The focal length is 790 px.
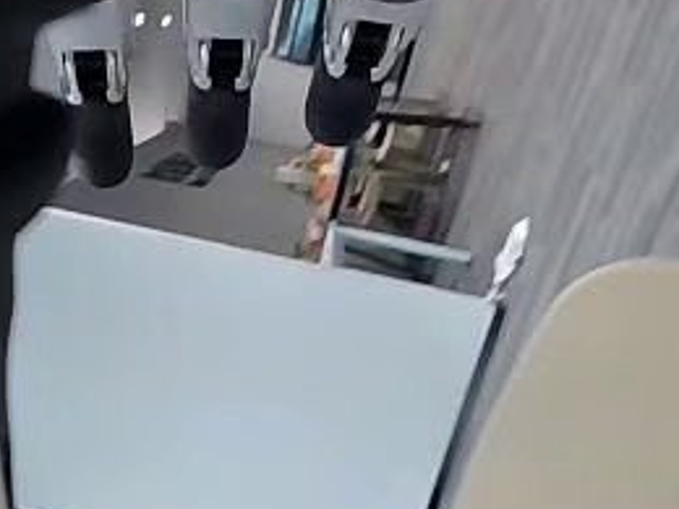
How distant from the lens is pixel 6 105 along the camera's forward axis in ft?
0.182

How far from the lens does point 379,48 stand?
0.147 metres

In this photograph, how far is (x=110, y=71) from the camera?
0.142 meters

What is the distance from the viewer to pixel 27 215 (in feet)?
0.201

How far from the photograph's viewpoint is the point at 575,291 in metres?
0.380

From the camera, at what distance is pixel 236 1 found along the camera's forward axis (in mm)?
142

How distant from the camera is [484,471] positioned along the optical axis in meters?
0.409
